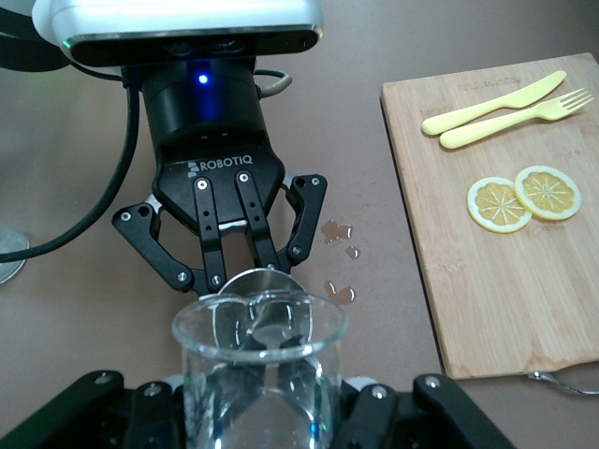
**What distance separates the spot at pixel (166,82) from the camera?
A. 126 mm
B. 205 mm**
B. 205 mm

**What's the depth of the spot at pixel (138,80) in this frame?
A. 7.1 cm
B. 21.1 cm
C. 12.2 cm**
B. 21.1 cm

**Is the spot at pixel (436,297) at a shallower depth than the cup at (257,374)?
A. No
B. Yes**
A. No

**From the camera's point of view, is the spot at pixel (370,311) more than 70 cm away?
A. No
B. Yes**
A. No

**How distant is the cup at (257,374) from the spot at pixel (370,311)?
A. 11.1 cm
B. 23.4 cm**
B. 23.4 cm

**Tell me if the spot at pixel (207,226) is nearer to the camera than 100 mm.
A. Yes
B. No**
B. No

